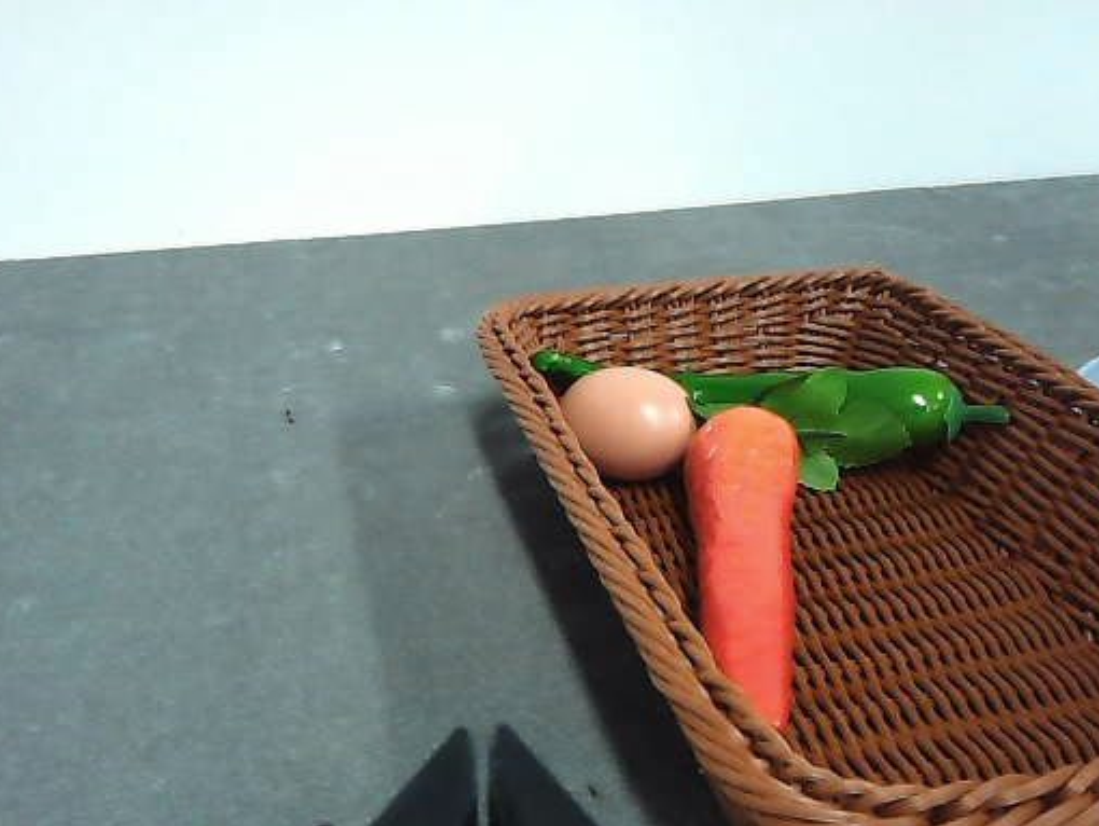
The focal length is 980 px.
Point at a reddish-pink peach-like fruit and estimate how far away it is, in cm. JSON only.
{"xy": [630, 421], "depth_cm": 36.6}
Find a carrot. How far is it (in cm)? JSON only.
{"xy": [748, 551], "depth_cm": 29.9}
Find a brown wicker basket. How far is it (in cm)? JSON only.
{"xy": [985, 714], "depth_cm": 28.1}
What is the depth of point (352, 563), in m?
0.370
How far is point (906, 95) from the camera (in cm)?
76.3
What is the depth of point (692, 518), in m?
0.330
